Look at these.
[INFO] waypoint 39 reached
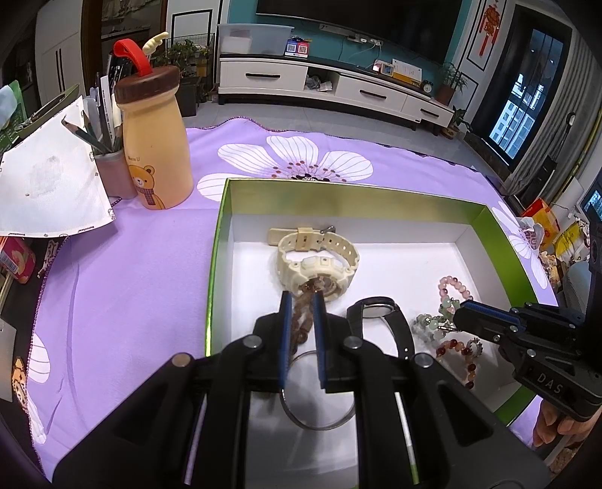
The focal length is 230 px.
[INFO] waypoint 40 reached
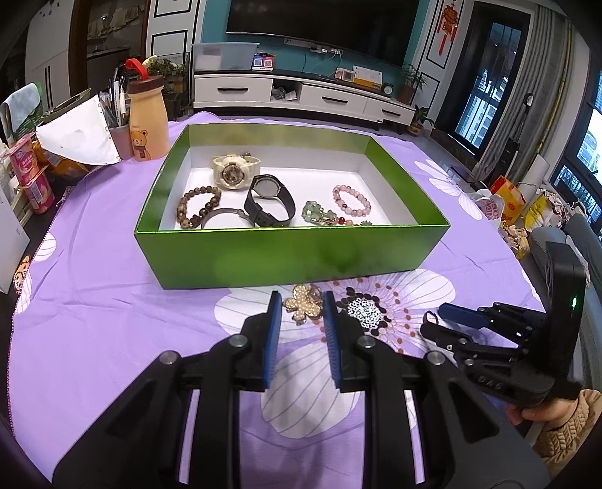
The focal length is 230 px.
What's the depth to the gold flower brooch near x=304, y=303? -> 19.8 centimetres
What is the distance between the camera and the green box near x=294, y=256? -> 17.7 centimetres
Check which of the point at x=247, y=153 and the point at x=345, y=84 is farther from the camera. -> The point at x=345, y=84
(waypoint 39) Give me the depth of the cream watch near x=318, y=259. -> 15.9 centimetres
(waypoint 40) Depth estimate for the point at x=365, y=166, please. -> 35.2 centimetres
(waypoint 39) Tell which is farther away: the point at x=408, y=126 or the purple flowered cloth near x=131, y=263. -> The point at x=408, y=126
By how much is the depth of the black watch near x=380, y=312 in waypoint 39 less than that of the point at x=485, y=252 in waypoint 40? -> 14.2 centimetres
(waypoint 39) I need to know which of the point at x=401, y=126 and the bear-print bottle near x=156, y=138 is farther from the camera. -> The point at x=401, y=126
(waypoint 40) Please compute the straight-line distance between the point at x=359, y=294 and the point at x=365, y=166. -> 22.4 centimetres
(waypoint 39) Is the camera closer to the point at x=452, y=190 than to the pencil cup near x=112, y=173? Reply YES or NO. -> NO
